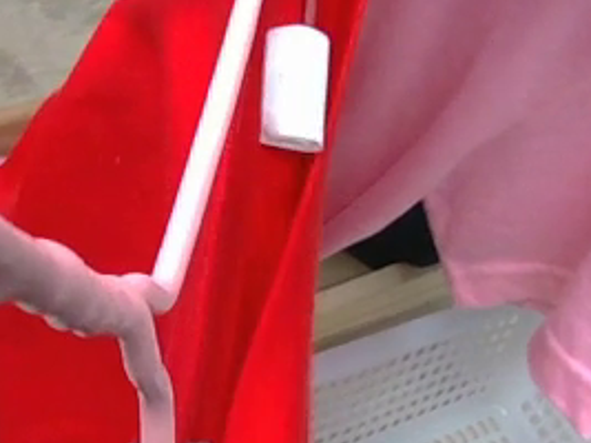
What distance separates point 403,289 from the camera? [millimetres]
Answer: roughly 606 mm
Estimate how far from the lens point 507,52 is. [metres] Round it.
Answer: roughly 0.37 m
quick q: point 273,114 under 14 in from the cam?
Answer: yes
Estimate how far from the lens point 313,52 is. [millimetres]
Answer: roughly 191 mm
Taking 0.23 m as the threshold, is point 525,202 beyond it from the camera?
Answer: yes
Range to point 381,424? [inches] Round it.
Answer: roughly 22 in
